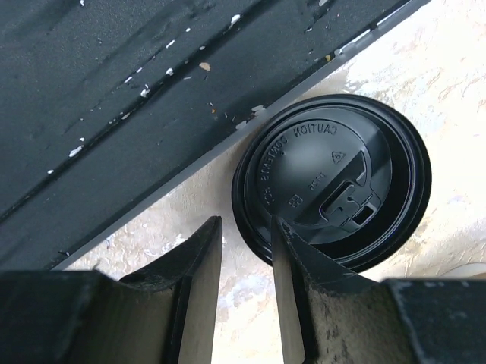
Lining my fingers up with the black lid at (338, 166) takes a sideways move of 0.05 m right.
Only counting the approach direction, the black lid at (338, 166) is forward of the fingertip plane by 0.02 m.
